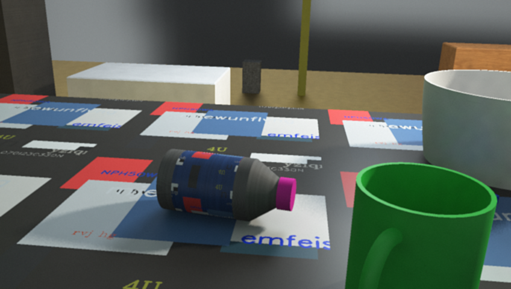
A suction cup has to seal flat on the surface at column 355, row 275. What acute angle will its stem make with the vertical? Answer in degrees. 90 degrees
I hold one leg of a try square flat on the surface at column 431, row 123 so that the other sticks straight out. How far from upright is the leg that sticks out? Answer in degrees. 83 degrees
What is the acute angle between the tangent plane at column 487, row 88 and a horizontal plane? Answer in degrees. 86 degrees
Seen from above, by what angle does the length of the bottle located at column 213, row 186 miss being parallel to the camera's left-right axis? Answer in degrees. 15 degrees
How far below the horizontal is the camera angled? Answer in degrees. 19 degrees
